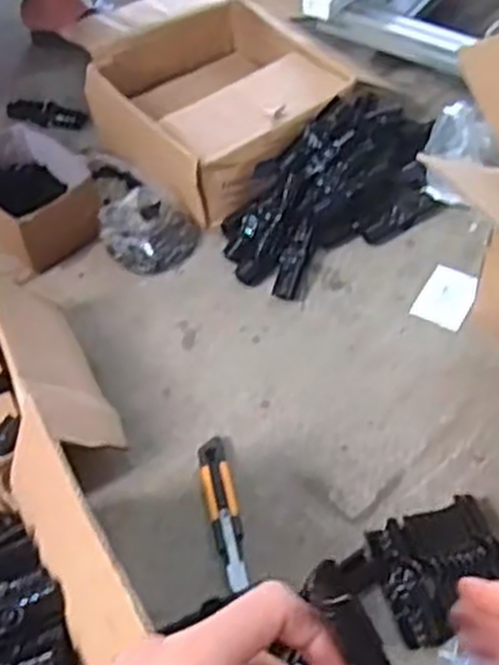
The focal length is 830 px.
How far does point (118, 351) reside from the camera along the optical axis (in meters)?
1.065

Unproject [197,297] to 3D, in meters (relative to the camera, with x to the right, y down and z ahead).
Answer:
(-0.070, -0.048, 1.119)

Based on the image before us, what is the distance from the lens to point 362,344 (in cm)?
104.6

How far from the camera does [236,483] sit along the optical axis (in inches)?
36.48

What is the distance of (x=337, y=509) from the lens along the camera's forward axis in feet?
2.983

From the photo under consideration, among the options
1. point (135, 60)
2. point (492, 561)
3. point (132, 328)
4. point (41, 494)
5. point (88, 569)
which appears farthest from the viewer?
point (135, 60)

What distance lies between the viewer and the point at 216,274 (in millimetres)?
1137

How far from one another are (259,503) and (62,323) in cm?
35.2

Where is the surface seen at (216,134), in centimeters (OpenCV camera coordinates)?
(-4.6, -27.7, 114.9)

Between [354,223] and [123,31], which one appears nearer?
[354,223]

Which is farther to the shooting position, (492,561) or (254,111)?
(254,111)

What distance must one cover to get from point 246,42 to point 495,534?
3.068ft

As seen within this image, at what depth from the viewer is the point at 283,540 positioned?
35.09 inches

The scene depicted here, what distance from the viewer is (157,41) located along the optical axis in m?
1.294

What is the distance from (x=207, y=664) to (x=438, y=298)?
83.5 centimetres

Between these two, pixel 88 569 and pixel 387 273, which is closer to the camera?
pixel 88 569

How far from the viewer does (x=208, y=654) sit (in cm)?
30.8

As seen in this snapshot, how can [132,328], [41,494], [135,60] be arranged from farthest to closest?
[135,60]
[132,328]
[41,494]

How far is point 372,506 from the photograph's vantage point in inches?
35.77

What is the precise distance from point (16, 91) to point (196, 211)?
0.494m

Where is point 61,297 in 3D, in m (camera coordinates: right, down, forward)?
(-0.254, -0.048, 1.119)

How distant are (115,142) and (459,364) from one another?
633 mm

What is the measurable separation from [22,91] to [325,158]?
62.7 cm
